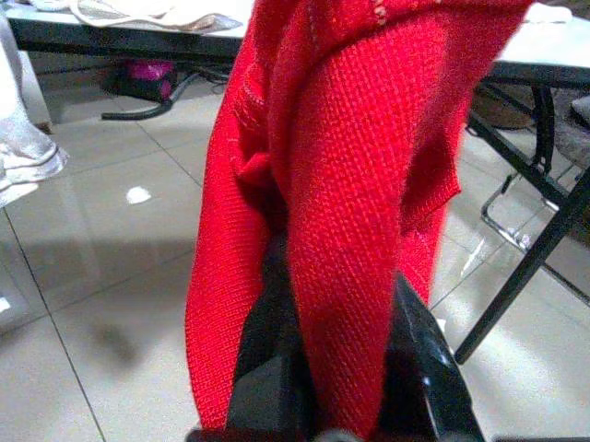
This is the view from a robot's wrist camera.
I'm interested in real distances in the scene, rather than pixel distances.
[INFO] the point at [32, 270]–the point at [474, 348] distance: 1.093 metres
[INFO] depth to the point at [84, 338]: 0.815 metres
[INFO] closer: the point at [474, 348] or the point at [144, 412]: the point at [144, 412]
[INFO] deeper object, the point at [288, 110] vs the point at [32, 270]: the point at [32, 270]
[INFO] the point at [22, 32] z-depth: 0.299 metres
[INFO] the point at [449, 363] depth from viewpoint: 0.063 metres
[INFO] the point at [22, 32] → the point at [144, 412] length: 0.688 metres
